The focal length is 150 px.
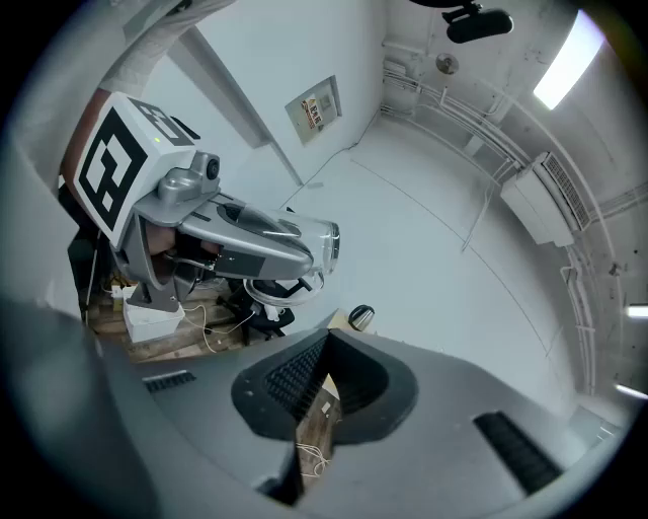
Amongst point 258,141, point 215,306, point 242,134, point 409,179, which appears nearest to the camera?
point 242,134

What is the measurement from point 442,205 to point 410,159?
0.603 m

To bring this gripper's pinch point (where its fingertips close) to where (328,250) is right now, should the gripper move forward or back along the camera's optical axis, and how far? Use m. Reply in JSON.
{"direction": "forward", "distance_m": 0.052}

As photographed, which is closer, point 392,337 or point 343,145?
point 392,337

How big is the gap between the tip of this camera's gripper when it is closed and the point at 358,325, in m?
1.165

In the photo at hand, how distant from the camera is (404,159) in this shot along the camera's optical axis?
54.70 inches

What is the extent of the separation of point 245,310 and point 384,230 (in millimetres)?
1312

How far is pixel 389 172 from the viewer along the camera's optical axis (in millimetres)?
1420

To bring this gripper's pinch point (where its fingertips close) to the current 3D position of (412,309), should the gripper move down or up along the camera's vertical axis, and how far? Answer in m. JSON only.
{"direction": "down", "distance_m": 0.436}

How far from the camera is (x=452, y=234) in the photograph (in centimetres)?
122.2

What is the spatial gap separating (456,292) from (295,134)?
77.34 inches

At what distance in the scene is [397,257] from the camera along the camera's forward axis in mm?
1336

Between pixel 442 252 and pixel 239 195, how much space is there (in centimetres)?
186.0

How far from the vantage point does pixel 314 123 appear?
1.046 m

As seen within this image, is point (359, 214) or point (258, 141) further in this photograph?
point (359, 214)

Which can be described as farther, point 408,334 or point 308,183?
point 308,183

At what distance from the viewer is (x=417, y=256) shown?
129.2 centimetres

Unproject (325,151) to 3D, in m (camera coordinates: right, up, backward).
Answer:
(0.000, 1.048, -1.359)

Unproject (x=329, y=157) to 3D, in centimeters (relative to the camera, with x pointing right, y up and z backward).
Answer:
(4.3, 104.5, -145.9)

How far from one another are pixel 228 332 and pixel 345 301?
1.048 m

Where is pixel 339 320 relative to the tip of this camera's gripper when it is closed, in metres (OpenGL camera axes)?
(0.112, -0.426, -0.980)

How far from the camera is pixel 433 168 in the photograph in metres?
1.303

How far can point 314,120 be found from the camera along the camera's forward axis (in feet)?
3.345

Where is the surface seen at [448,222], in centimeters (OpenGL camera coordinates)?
(118.8, 32.9, -123.9)

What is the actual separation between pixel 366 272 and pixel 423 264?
547 mm

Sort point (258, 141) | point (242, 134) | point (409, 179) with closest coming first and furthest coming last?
1. point (242, 134)
2. point (258, 141)
3. point (409, 179)

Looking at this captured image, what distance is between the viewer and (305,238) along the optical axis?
0.494 ft
